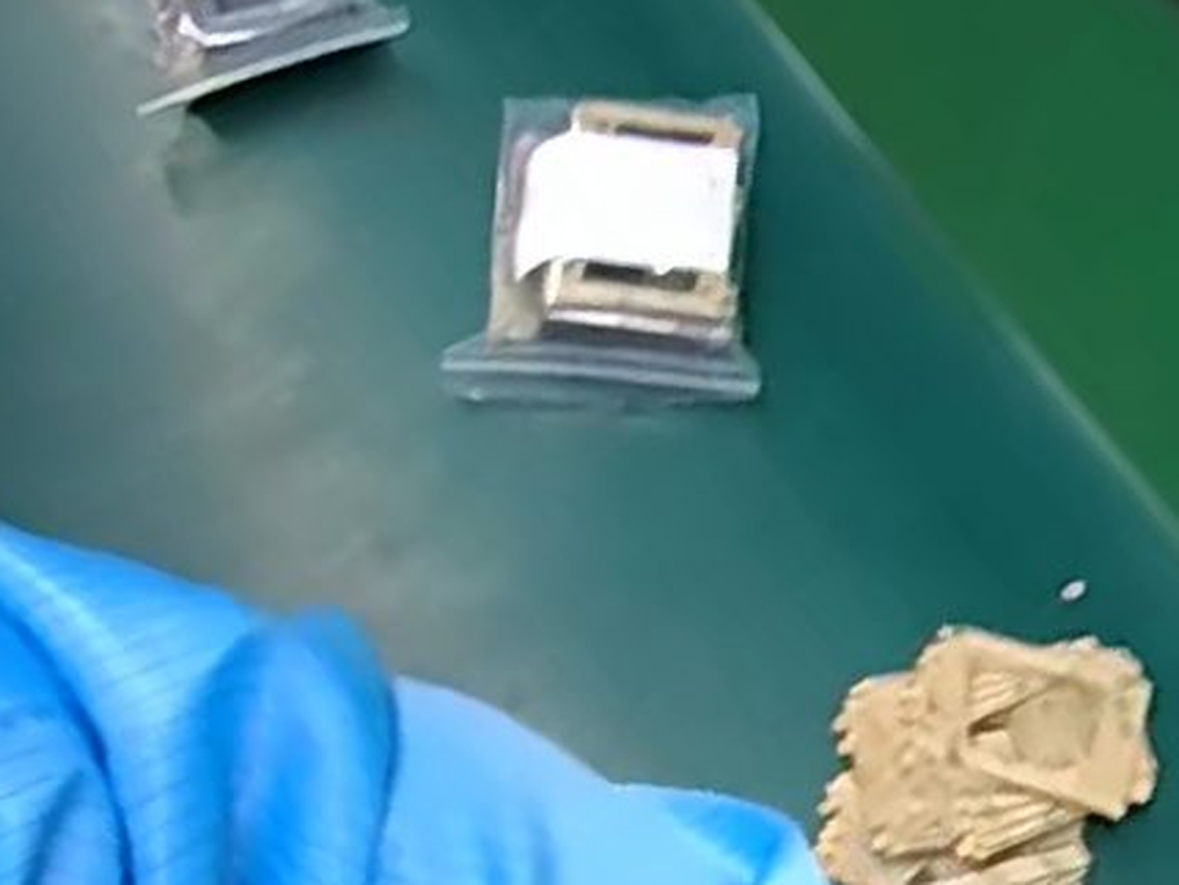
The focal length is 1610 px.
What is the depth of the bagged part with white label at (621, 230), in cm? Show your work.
Edge pixels: (441, 368), (759, 368)
Actual span ≈ 9.8 cm
Span in pixels = 759 − 441 = 318 px
Depth = focal length × actual span / span in pixels = 1610 × 9.8 / 318 = 49.6 cm
